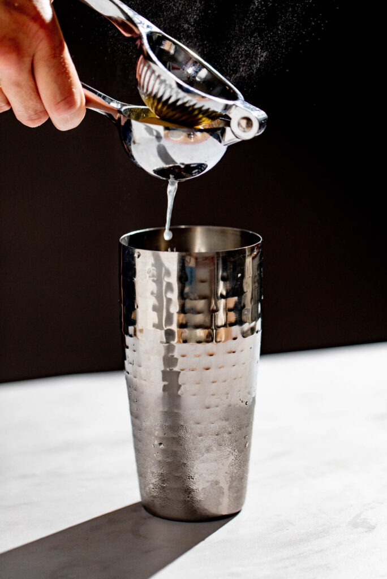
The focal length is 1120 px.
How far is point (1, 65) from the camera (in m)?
0.64
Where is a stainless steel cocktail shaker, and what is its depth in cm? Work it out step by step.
Position in the image: (192, 365)
Edges: (192, 228), (192, 518)
Size in pixels = 518 - 228 = 290 px
True size: about 17.5 cm
Distance = focal length * true size / size in pixels = 1120 * 17.5 / 290 = 67.6 cm
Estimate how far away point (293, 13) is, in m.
0.91
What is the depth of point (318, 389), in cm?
88.7
